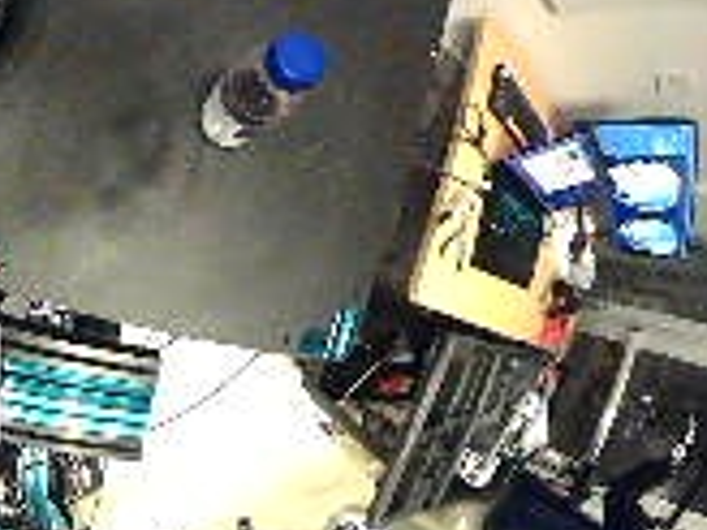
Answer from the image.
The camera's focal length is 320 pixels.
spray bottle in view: false
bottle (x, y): (260,92)
